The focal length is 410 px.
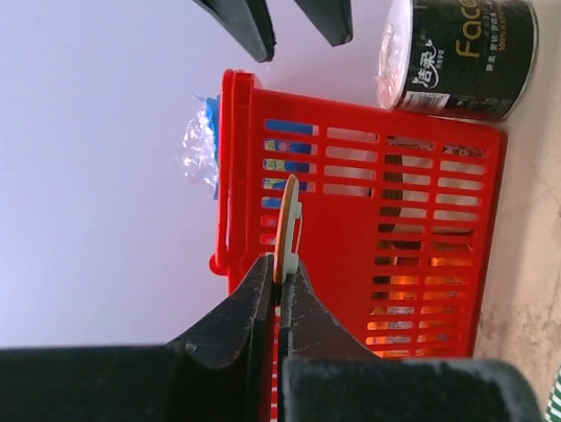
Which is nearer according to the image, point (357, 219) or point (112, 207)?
point (357, 219)

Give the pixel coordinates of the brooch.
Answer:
(290,221)

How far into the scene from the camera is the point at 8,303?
2.122ft

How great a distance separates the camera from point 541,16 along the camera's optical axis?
29.5 centimetres

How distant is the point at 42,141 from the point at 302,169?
44.7 centimetres

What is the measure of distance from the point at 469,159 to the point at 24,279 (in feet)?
2.12

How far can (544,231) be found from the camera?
0.29 meters

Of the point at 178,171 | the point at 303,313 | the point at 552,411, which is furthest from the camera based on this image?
the point at 178,171

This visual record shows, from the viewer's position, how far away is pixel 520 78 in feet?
1.01

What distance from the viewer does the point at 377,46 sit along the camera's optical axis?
1.891 ft

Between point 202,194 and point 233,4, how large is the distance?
18.87 inches

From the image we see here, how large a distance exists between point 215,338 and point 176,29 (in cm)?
58.1

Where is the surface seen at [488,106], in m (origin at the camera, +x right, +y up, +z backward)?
(0.174, 0.088, -0.327)

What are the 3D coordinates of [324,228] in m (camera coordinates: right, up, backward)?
(0.037, -0.014, -0.337)

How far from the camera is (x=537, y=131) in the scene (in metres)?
0.30

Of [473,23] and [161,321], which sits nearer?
[473,23]

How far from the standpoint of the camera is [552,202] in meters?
0.28

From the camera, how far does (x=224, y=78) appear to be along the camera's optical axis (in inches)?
11.72
